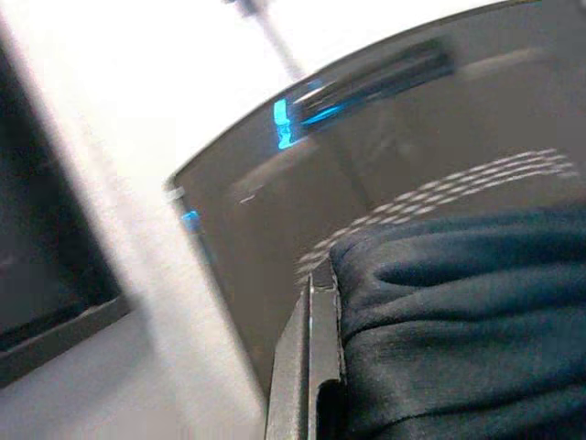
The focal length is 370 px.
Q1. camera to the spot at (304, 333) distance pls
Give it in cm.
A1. 7.8 centimeters.

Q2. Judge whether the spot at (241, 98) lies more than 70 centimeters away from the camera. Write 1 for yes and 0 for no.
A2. 0

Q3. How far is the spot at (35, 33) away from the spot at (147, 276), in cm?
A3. 39.7 centimeters.

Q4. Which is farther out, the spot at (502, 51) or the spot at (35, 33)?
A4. The spot at (35, 33).

